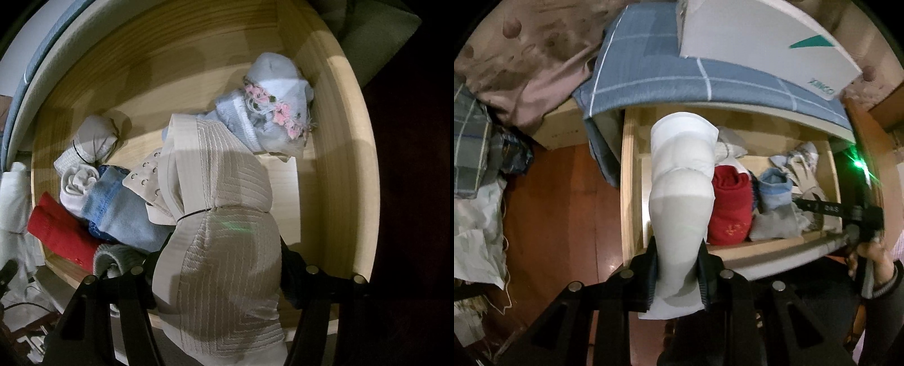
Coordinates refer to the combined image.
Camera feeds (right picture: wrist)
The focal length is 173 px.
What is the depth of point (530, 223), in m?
0.54
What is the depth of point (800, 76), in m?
0.17
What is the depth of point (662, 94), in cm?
15.4
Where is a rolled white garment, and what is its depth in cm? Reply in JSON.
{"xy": [682, 180], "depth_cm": 10.7}
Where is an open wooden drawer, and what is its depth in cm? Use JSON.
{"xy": [628, 192], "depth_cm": 20.9}
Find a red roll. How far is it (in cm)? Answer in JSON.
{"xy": [731, 205], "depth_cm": 19.3}
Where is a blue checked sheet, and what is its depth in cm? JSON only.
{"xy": [665, 73], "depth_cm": 16.0}
